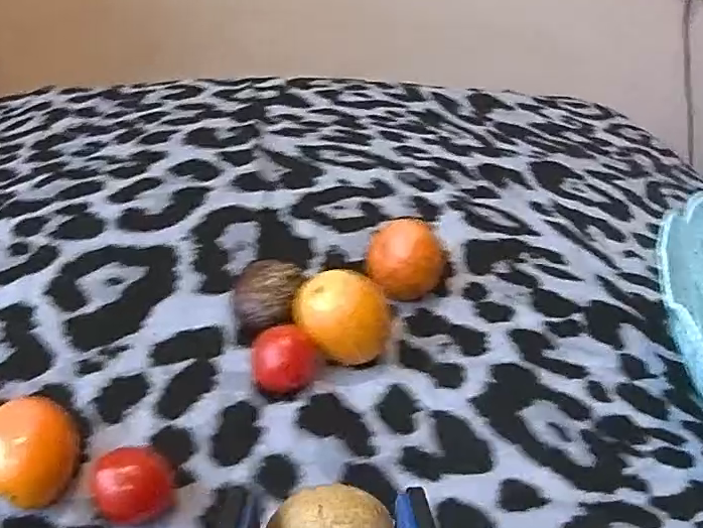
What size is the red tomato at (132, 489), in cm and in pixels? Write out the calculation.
Actual size ≈ 2.6 cm
Opposite edges: (132, 447), (132, 523)
Size in the image = 523 − 447 = 76 px
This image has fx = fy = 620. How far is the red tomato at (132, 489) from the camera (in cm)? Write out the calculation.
Depth = focal length × actual size ÷ size in the image = 620 × 2.6 ÷ 76 = 21.2 cm
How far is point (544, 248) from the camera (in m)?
0.36
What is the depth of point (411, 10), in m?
1.10
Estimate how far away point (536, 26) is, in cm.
111.9
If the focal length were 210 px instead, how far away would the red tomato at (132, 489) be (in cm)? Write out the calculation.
Depth = focal length × actual size ÷ size in the image = 210 × 2.6 ÷ 76 = 7.2 cm
